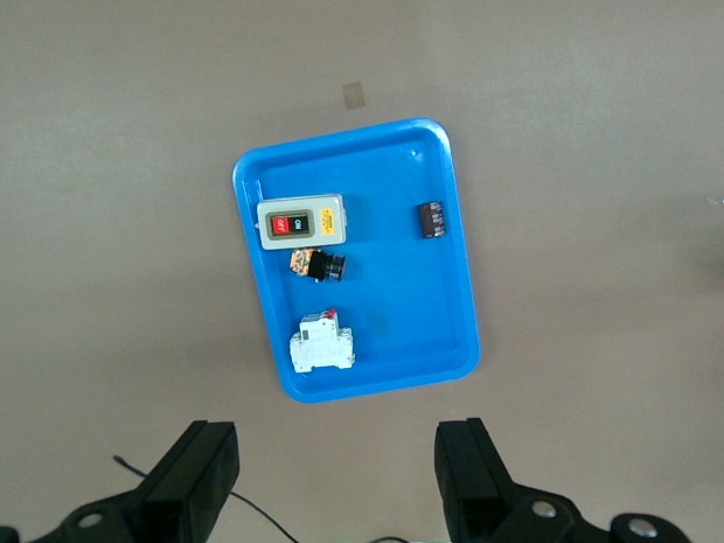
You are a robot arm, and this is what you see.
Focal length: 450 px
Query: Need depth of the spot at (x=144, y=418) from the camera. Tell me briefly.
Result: Measured from the camera, the spot at (x=144, y=418) is 0.640 m away.
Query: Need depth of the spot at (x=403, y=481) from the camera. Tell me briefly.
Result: Measured from the camera, the spot at (x=403, y=481) is 0.651 m away.
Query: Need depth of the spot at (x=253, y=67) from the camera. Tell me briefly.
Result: Measured from the camera, the spot at (x=253, y=67) is 0.542 m away.
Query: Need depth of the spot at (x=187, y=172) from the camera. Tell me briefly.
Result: Measured from the camera, the spot at (x=187, y=172) is 0.569 m away.
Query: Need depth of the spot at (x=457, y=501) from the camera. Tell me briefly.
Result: Measured from the camera, the spot at (x=457, y=501) is 0.125 m away.
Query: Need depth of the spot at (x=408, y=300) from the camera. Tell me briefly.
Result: Measured from the camera, the spot at (x=408, y=300) is 0.595 m away.
